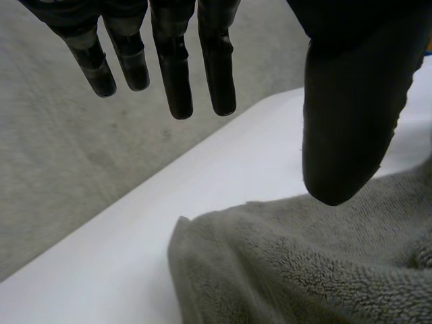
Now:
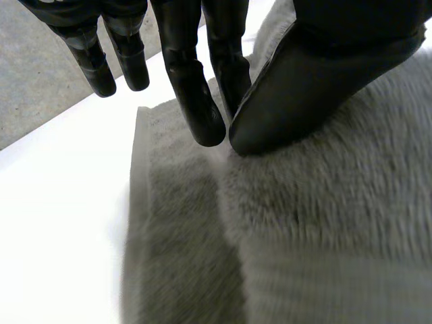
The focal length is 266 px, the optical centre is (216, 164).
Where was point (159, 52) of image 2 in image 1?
[177, 160]
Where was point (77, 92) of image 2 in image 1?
[93, 207]
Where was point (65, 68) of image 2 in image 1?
[82, 185]
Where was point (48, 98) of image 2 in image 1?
[63, 217]
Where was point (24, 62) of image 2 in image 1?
[43, 184]
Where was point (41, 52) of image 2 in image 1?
[61, 173]
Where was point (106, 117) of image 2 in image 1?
[119, 253]
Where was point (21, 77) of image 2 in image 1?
[38, 199]
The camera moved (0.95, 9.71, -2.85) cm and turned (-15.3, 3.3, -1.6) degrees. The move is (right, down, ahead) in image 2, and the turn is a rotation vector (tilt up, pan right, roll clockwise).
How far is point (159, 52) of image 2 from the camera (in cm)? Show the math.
Match in image 1: (177, 160)
Lens distortion: small
With the camera's turn undone = (177, 160) rotated by (15.3, -3.3, 1.6) degrees = (160, 85)
Shift in y = 85 - 52 = 33 px
Pixels from centre = 85 - 164 = -79 px
Depth = (focal length * move down - pixels from centre * move ahead) / shift = (266 * 9.71 - (-79) * (-2.85)) / 33 = (2582.86 - 225.15) / 33 = 2357.71 / 33 = 71.4 cm
